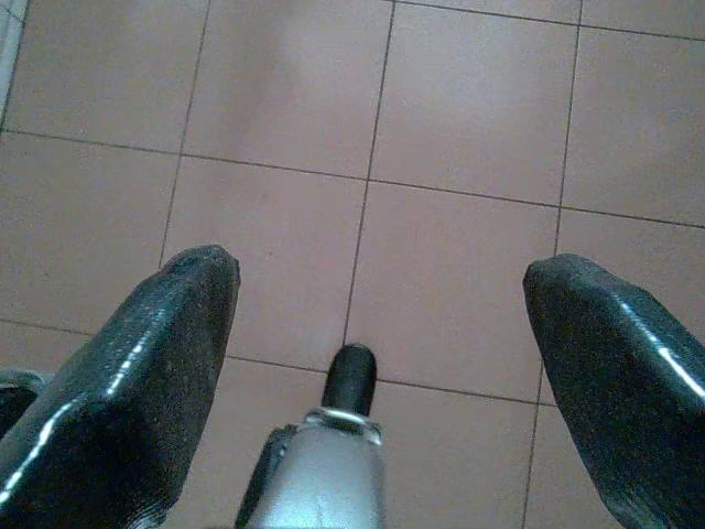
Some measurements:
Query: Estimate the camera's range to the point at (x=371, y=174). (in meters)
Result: 0.703 m
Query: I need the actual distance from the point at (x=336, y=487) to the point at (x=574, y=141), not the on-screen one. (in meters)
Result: 0.677 m
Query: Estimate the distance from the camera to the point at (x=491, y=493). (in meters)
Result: 0.641 m
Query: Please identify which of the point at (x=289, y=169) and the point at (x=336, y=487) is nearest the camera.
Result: the point at (x=336, y=487)
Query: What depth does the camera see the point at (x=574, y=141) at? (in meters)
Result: 0.704 m
